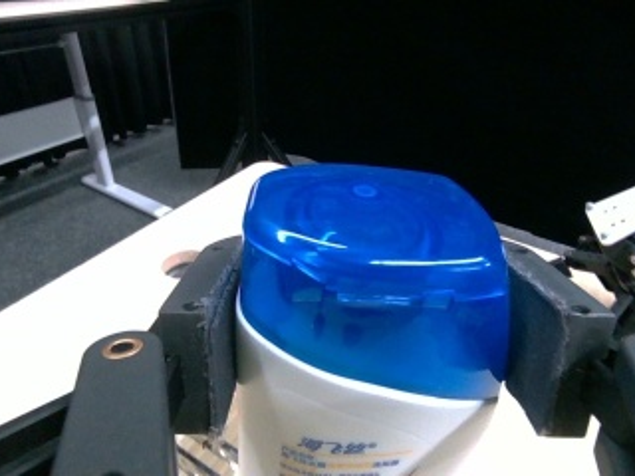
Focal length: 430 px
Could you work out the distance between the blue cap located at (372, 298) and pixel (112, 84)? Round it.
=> I'd say 247cm.
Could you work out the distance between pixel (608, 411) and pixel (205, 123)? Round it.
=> I'd say 182cm.
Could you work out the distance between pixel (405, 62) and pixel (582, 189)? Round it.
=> I'd say 52cm.
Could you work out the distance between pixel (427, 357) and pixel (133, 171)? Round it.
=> I'd say 212cm.
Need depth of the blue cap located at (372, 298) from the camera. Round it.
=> 7cm, roughly.
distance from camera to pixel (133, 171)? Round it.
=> It's roughly 199cm from the lens.
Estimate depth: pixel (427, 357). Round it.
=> The camera is 7cm from pixel (427, 357).
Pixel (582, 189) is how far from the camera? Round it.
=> The camera is 97cm from pixel (582, 189).
